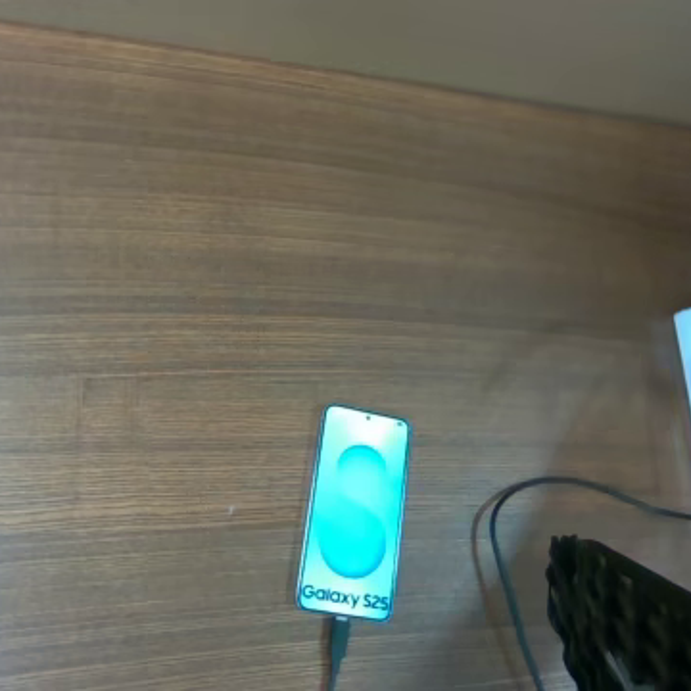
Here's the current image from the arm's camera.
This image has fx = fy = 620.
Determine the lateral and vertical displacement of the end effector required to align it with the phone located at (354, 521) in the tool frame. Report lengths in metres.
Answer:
You'd move 0.059m right and 0.238m down.
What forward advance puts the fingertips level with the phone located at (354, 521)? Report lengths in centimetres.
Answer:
27.7cm in the pointing direction.
